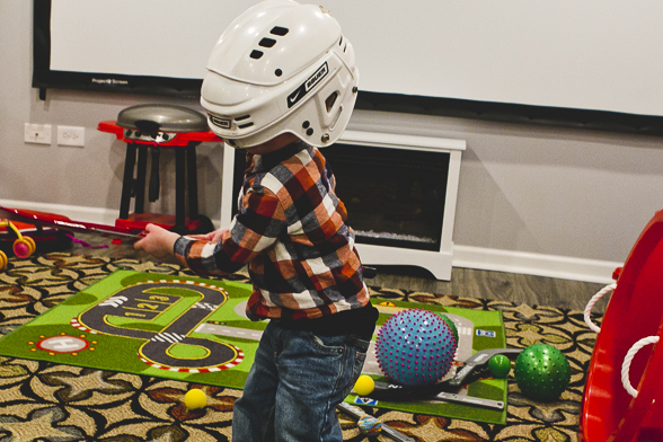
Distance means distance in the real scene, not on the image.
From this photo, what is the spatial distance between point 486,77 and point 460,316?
48.4 inches

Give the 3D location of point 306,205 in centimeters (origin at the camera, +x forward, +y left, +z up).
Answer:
(132, 4, 2)

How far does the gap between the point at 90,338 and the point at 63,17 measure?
2067 mm

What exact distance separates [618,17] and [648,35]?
0.47 feet

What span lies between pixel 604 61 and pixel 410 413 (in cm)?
218

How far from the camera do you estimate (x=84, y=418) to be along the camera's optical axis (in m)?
1.93

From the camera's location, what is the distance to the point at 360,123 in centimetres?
390

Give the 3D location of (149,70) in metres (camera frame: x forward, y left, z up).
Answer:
(3.95, 0.83, 0.69)

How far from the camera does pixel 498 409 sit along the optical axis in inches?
85.7

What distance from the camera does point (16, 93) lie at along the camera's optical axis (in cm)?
407

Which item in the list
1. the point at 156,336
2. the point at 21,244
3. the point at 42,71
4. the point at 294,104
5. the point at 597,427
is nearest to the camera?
the point at 294,104

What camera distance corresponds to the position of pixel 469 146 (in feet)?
12.6

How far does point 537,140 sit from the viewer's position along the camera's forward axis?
3.82 meters

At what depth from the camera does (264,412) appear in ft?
4.98

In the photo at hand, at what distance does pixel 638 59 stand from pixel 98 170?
8.00 feet

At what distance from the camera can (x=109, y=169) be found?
4.08 m

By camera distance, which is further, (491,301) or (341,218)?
(491,301)

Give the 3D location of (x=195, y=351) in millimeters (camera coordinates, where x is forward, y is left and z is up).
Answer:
(2413, 385, -369)

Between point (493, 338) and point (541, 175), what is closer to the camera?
point (493, 338)

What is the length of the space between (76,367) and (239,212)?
1118 mm

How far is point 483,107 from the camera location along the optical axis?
149 inches

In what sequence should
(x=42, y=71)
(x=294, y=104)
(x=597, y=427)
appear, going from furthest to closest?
1. (x=42, y=71)
2. (x=597, y=427)
3. (x=294, y=104)

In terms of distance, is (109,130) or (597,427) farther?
(109,130)
